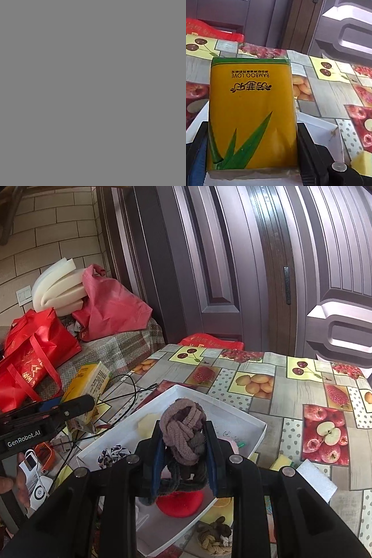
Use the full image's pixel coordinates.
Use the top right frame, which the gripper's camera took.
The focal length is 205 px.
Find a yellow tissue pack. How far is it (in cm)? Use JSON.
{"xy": [252, 114], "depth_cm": 10.7}
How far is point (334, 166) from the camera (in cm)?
7.6
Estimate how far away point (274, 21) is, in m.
0.845
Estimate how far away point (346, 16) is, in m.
0.842
